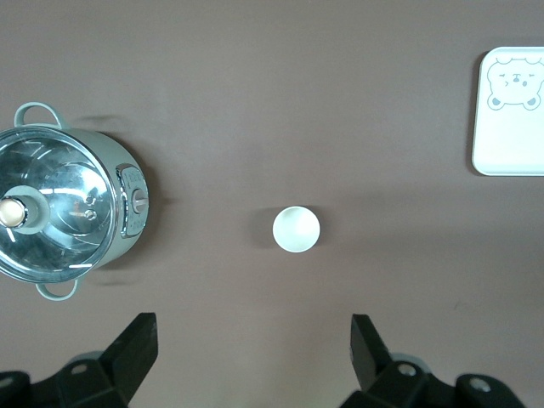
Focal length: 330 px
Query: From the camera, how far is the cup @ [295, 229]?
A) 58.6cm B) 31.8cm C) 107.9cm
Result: A) 58.6cm
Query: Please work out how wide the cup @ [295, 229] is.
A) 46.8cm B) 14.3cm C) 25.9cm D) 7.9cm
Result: D) 7.9cm
